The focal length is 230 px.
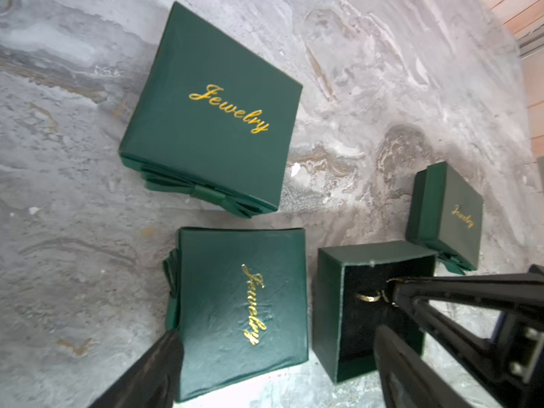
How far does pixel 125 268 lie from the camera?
0.422 ft

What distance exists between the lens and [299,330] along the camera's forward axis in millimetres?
149

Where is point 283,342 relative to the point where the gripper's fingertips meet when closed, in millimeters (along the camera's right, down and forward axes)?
(4, 30, 49)

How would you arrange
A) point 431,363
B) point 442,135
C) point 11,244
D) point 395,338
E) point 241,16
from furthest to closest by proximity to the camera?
1. point 442,135
2. point 431,363
3. point 241,16
4. point 11,244
5. point 395,338

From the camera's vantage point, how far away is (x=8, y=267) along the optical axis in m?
0.108

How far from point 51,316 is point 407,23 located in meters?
0.431

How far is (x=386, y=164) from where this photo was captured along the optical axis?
0.799 feet

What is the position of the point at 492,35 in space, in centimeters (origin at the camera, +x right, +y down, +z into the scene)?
(42.6, -30.5, 43.6)

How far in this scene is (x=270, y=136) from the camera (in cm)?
13.8

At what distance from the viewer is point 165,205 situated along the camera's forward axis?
5.55 inches

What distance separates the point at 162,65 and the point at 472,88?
0.468m

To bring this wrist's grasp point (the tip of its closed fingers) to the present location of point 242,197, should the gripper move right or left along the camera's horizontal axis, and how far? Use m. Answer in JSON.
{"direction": "left", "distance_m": 0.019}

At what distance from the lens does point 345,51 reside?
233 millimetres

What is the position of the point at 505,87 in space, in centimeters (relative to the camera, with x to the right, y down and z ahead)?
(46.0, -21.5, 44.1)

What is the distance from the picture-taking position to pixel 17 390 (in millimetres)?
105

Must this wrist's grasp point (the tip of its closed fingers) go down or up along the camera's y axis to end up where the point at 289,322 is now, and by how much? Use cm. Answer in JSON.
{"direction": "down", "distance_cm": 2.0}

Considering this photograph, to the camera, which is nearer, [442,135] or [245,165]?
[245,165]

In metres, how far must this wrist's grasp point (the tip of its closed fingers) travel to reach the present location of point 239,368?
0.054

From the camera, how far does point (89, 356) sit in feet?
0.384

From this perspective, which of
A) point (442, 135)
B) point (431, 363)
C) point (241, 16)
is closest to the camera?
point (241, 16)

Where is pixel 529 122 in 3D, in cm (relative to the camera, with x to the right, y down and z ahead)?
(59.7, -17.6, 51.7)

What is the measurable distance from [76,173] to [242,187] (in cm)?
8.7

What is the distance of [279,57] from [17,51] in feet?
0.522

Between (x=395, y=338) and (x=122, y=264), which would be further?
(x=122, y=264)

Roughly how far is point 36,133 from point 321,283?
0.609 feet

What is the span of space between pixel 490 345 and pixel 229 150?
0.176 metres

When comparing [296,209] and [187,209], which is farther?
[296,209]
